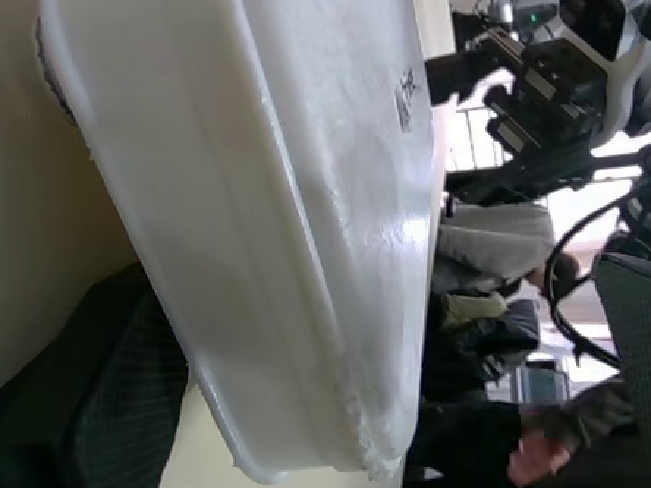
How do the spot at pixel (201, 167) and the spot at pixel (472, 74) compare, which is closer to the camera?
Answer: The spot at pixel (201, 167).
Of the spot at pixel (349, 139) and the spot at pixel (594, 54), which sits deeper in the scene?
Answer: The spot at pixel (594, 54).
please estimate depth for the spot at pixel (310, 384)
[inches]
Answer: 3.0 in.
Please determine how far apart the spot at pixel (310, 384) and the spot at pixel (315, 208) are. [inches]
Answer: 1.0 in.
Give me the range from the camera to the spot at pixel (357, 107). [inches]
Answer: 3.3 in.
